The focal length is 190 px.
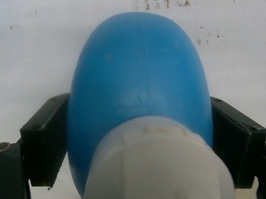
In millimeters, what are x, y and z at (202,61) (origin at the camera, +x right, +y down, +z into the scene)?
(79, -44, 231)

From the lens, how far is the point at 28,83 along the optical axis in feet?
0.690

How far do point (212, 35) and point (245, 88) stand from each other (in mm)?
76

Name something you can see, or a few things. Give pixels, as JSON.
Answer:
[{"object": "blue bottle", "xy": [139, 87]}, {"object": "white cap", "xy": [157, 166]}]

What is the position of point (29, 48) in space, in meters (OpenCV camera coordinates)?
(-0.115, -0.056, 0.203)

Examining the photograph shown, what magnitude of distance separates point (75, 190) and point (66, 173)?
28mm

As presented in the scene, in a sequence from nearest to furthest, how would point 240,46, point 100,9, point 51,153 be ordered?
point 51,153 → point 100,9 → point 240,46

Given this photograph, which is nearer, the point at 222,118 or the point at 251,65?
the point at 222,118

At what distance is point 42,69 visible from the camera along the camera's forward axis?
8.24 inches

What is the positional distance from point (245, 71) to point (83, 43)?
0.191 metres

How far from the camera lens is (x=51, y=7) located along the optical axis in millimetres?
198

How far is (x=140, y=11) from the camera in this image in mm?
211

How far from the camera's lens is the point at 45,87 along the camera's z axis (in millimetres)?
213

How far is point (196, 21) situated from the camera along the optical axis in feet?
0.725

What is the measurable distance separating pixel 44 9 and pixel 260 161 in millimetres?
223

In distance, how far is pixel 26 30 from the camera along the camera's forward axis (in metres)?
0.199

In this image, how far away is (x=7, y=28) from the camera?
19.6 cm

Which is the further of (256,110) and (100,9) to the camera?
(256,110)
